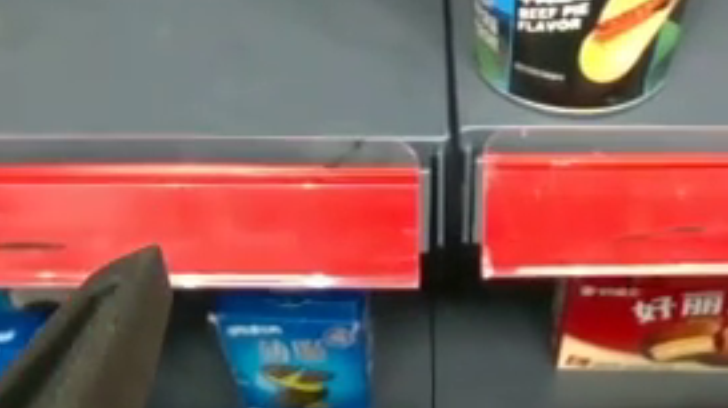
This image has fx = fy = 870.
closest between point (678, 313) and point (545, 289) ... point (678, 313)
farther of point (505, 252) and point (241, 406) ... point (241, 406)
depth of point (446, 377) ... 68.1 centimetres
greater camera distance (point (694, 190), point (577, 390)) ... point (577, 390)
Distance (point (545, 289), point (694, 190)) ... 47.4 centimetres
